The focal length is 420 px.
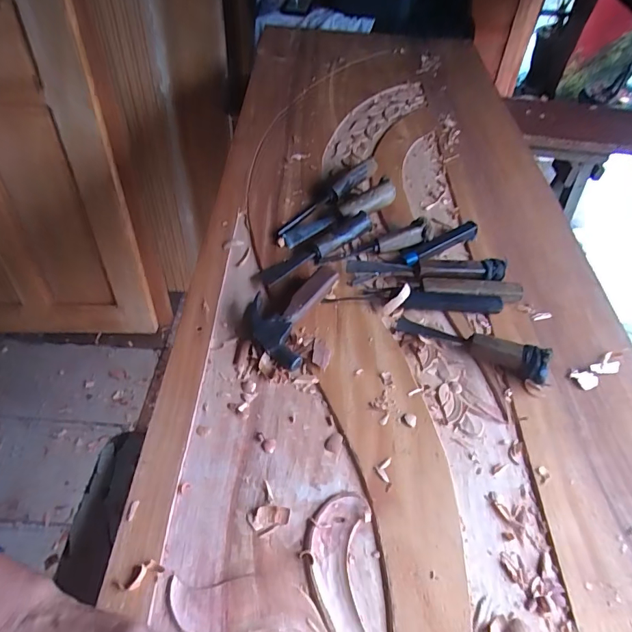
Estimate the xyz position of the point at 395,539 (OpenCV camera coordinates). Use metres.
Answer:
(0.074, 0.209, 0.398)

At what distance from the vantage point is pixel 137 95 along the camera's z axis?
1.136 m

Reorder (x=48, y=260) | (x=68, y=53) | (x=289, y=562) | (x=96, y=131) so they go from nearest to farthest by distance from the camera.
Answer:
(x=289, y=562)
(x=68, y=53)
(x=96, y=131)
(x=48, y=260)

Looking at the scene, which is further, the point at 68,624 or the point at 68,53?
the point at 68,53

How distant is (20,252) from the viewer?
4.346 ft

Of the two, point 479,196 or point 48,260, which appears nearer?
point 479,196

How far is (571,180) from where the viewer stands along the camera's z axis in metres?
1.051

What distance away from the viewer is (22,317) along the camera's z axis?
146.1 centimetres

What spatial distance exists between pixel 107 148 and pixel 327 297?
0.928m

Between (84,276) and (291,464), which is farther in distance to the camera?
(84,276)

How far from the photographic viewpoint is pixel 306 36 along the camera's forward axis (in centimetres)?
101.4

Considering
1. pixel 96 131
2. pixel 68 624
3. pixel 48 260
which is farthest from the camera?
pixel 48 260

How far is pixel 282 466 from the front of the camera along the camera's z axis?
17.24 inches

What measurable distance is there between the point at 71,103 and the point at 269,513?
1.141 m

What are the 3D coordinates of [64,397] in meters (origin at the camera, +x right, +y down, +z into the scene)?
(-0.820, 0.267, 1.385)

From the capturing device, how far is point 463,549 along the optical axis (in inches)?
15.65

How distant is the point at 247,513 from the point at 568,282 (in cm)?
54.0

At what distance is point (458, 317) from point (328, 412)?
22.6 centimetres

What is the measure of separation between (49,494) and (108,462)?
1.007m

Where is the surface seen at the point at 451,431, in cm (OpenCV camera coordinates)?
(15.1, 12.8, 47.1)

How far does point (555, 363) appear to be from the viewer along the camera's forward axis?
1.734 feet

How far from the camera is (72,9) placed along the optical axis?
0.927 m

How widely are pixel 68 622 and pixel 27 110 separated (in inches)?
44.98
